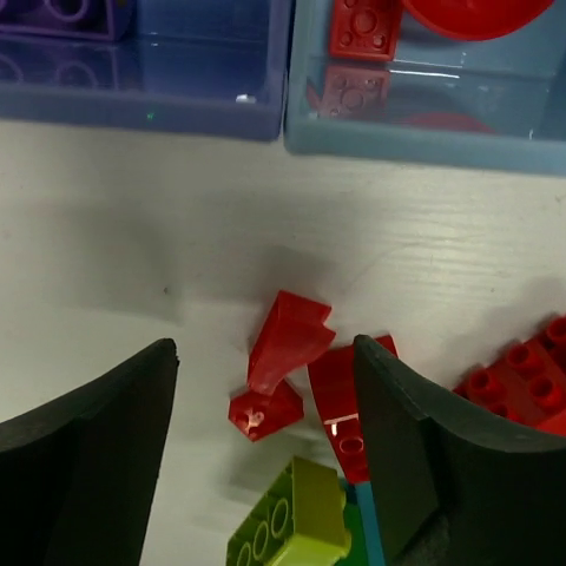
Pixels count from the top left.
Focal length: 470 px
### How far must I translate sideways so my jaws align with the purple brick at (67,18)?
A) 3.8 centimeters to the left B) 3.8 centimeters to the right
A

